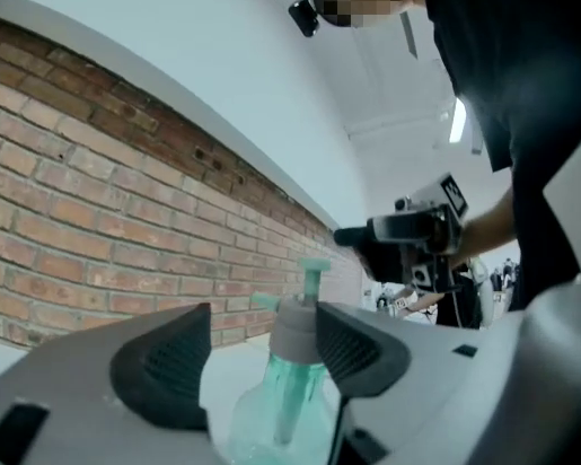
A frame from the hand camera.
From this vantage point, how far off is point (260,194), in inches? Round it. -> roughly 28 in
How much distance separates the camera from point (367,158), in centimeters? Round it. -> roughly 273 cm
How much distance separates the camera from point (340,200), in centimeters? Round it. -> roughly 130 cm
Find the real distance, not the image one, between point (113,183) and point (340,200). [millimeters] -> roughly 1310 mm
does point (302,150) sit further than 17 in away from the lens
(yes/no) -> yes
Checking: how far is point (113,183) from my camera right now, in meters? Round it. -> roughly 0.26 m
